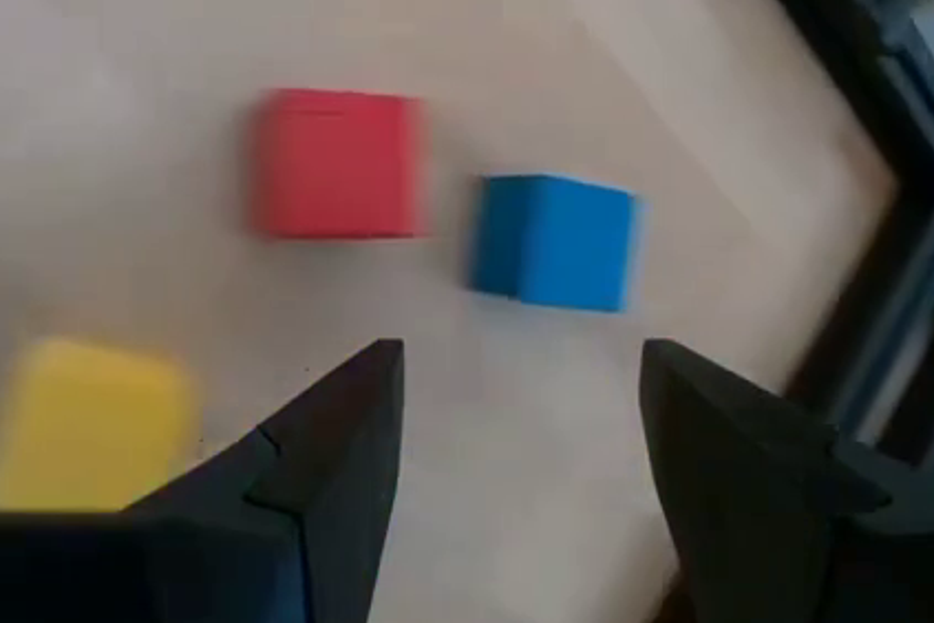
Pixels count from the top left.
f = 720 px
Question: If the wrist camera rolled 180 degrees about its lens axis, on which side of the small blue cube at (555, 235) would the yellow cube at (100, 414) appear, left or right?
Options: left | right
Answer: right

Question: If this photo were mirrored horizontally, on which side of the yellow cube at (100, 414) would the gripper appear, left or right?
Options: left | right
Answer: left

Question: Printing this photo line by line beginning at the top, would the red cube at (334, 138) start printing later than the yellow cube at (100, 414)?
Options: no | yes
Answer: no

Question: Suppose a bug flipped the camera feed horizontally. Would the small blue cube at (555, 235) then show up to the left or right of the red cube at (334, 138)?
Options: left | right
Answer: left

